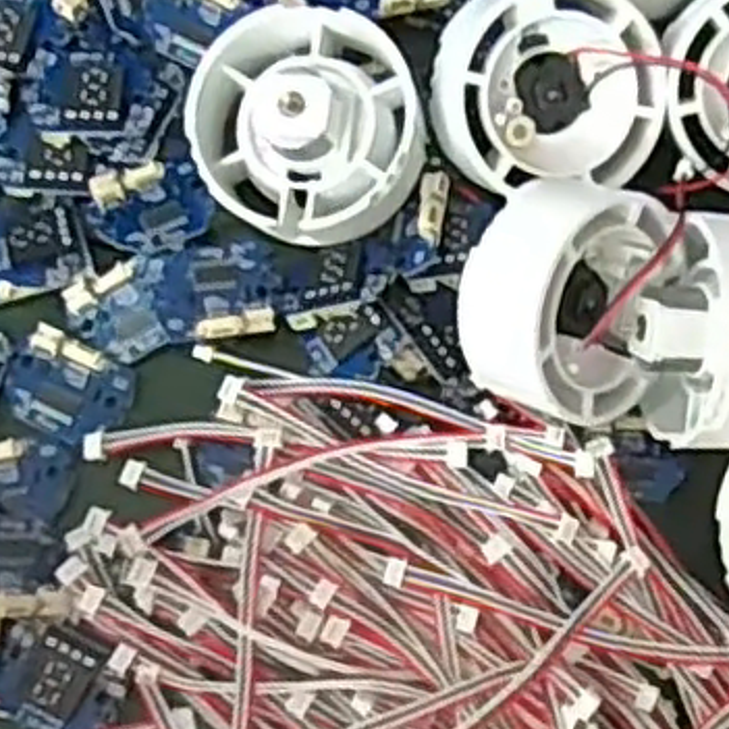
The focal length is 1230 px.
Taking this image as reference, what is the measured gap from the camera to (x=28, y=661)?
0.287m

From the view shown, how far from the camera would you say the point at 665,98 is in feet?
0.966

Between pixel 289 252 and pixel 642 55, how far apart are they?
0.099 m

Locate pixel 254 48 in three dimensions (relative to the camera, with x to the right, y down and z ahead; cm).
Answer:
(-2.6, -7.6, 29.8)

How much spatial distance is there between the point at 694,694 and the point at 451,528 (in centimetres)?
6.9

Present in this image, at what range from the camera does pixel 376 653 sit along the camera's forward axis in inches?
11.02

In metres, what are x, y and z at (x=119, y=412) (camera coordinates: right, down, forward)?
(-0.058, 0.011, 0.301)

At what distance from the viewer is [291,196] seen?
29.6 cm

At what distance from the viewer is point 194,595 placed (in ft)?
0.919

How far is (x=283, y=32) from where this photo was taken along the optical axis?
11.68 inches

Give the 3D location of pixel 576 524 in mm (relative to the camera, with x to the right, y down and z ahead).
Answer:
(49, 37, 284)

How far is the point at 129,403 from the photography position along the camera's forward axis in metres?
0.303

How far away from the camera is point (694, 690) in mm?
287

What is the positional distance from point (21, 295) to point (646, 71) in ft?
0.527

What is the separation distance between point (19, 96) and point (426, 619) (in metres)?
0.159

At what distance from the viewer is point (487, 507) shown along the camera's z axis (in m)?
0.287

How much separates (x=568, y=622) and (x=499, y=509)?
0.098ft

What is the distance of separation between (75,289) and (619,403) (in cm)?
13.2
